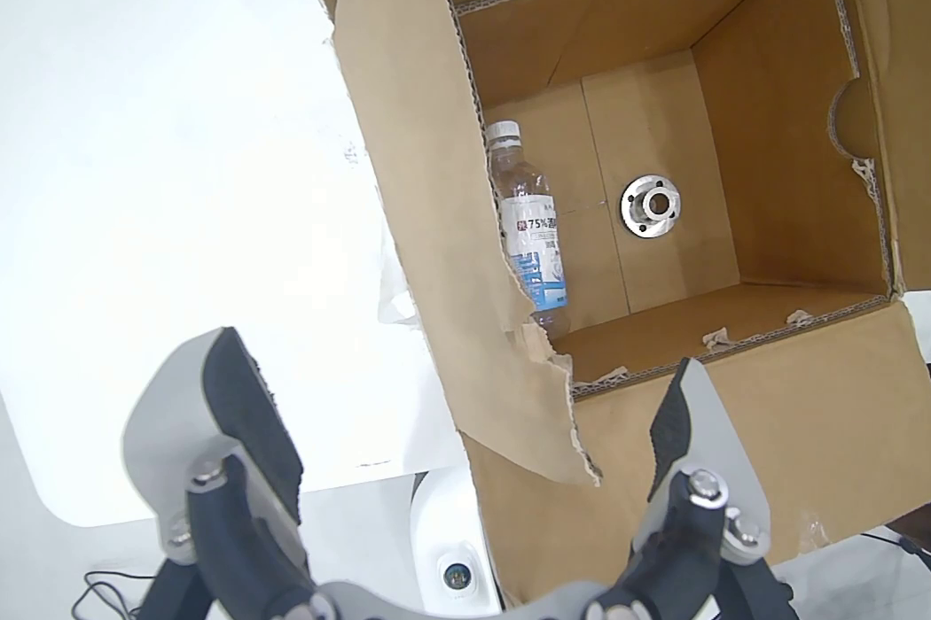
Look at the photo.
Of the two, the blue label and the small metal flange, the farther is the small metal flange.
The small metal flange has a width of 57 mm.
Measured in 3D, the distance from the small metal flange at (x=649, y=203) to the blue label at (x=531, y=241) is 137 mm.
